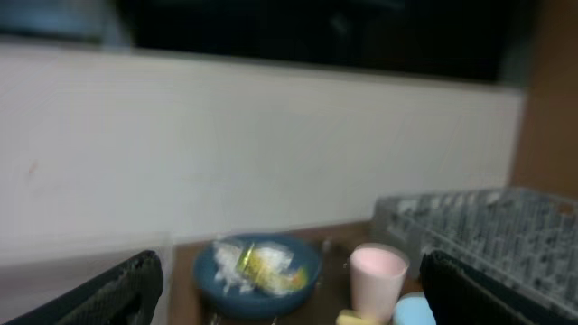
> How far must the fingertips go to be at the pink cup? Tell me briefly.
Around 387 millimeters to the pink cup.
